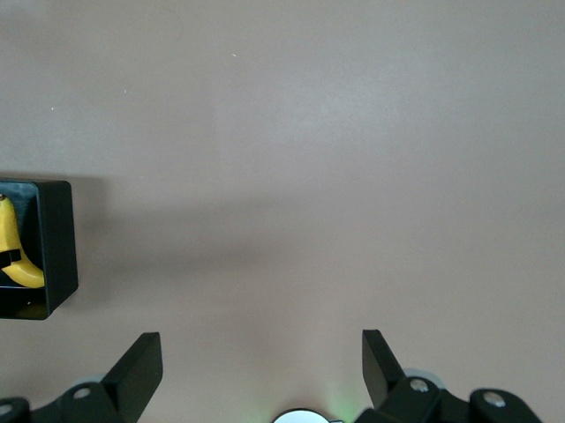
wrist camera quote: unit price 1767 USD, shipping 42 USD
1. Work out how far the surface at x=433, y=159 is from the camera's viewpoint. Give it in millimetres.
approximately 621 millimetres
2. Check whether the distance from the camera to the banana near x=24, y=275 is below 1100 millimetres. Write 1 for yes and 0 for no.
1
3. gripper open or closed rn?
Open
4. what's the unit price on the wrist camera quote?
1767 USD
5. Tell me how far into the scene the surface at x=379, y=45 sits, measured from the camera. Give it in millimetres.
approximately 585 millimetres
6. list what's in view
A black box with a banana in it, two black gripper fingers, a round white object at the bottom edge and a plain grey surface.
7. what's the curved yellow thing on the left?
It's a banana with a black band or strip across it.
